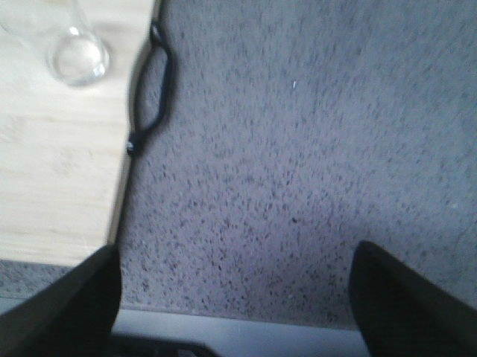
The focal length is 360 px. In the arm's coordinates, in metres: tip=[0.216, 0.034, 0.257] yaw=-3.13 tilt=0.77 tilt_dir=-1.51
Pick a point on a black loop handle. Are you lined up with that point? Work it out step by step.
Black loop handle: pixel (153, 82)
Spot straight below the gripper: (254, 300)
Gap right in the image: about -0.075 m
Gap up in the image: about 0.169 m
Image right, in the arm's axes = (cos(yaw), sin(yaw)) = (cos(-3.13), sin(-3.13)) = (-1.000, -0.012)
Image up, in the arm's axes = (-sin(yaw), cos(yaw)) = (0.012, -1.000)
Move = gap right * image right + gap up * image up = -0.075 * (-1.000, -0.012) + 0.169 * (0.012, -1.000) = (0.077, -0.168) m
Goal = tip + move = (0.216, 0.034) + (0.077, -0.168) = (0.293, -0.134) m
Distance to move = sqrt(0.077^2 + (-0.168)^2) = 0.185 m
Lined up (within 0.02 m)? 0.185 >= 0.02, so no
